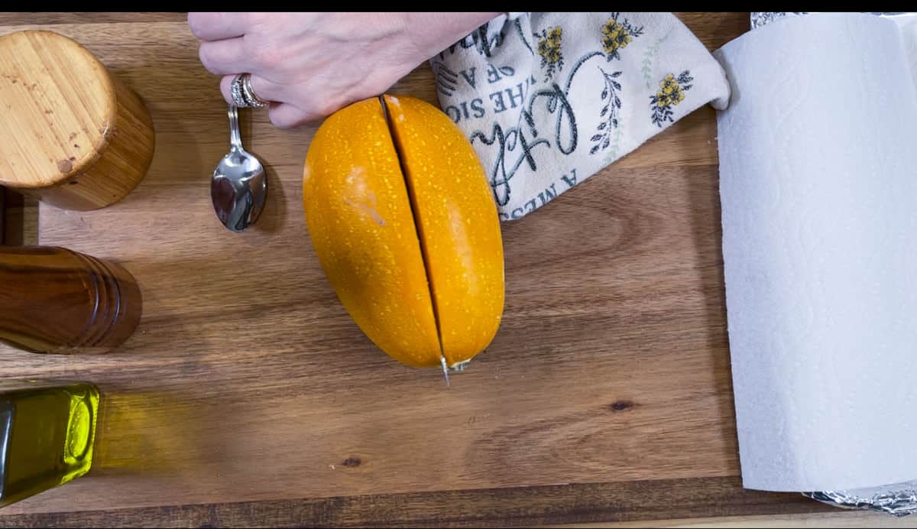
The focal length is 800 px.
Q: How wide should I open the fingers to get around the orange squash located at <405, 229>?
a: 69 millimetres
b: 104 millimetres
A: b: 104 millimetres
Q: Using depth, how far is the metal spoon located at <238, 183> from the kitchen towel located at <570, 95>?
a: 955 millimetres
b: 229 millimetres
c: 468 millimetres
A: b: 229 millimetres
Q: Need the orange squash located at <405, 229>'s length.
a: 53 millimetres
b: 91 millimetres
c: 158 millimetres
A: c: 158 millimetres
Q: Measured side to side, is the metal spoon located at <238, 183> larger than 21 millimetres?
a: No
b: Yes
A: b: Yes
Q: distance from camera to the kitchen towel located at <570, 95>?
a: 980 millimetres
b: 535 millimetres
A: b: 535 millimetres
